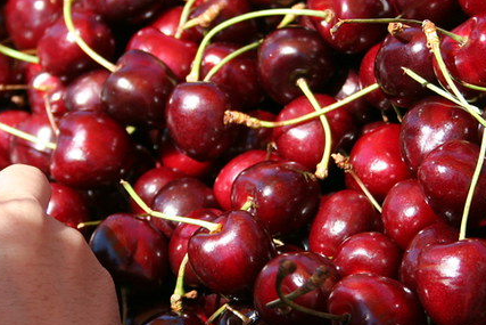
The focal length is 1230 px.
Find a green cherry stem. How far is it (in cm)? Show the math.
Location: (166, 216)
Opposite edges: (120, 184), (220, 230)
Span in the image = √((220 - 120)² + (230 - 184)²) = 110 px
Actual span ≈ 3.3 cm
Depth = focal length × actual span / span in the image = 1230 × 3.3 / 110 = 36.9 cm
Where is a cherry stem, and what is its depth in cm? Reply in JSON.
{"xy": [482, 149], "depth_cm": 30.9}
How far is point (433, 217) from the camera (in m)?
0.33
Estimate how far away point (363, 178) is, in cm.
35.0
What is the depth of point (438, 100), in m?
0.33
